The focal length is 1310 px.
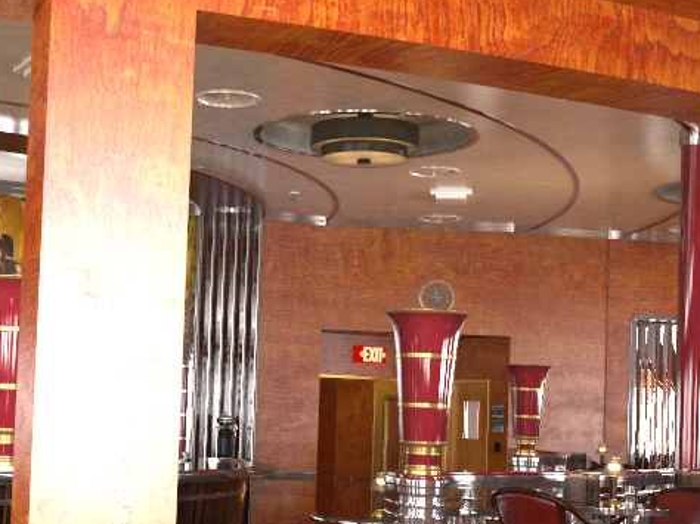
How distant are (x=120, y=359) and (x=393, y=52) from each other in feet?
3.59

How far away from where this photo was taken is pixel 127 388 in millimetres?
2921

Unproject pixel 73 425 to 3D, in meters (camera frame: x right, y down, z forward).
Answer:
(-0.62, 0.36, 2.86)

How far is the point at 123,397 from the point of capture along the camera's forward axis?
9.56 feet

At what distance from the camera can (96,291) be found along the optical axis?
9.56 ft

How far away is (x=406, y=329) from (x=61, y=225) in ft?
10.9

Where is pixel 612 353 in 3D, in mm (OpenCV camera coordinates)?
(2784, 994, 14411)

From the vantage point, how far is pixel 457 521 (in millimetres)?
6659

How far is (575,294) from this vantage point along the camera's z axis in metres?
14.4

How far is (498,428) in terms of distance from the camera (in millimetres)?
14091

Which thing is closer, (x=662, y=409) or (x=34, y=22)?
(x=34, y=22)

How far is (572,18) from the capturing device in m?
3.57

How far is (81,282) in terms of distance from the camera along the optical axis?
2.90m

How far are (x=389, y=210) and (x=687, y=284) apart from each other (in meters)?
4.24

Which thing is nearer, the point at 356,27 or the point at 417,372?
the point at 356,27

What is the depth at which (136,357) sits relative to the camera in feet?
9.63

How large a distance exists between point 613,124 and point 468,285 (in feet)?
16.1

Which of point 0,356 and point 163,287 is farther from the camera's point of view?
point 0,356

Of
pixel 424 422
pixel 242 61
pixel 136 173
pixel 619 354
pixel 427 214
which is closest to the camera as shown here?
pixel 136 173

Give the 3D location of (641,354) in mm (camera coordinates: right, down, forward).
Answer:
(3148, 1028, 14678)

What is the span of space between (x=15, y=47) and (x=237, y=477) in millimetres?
5272

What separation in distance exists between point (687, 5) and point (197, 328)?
10.1 metres

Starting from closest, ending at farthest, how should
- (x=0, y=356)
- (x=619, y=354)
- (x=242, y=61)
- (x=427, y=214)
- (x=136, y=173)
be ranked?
(x=136, y=173) < (x=0, y=356) < (x=242, y=61) < (x=427, y=214) < (x=619, y=354)
